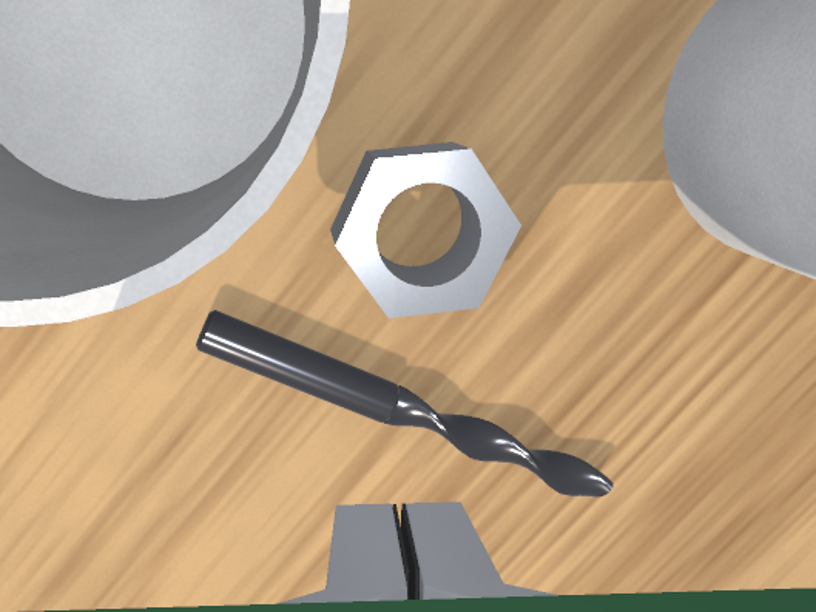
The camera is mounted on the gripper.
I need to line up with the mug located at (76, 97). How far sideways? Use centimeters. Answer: That's 6.0 cm to the left.
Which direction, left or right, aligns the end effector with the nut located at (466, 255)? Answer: Looks like right.
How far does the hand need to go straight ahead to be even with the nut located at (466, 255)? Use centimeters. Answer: Something like 4.2 cm.
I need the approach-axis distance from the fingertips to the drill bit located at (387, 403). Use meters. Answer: Estimated 0.044 m.
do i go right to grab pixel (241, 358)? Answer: No
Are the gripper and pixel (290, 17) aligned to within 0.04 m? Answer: No
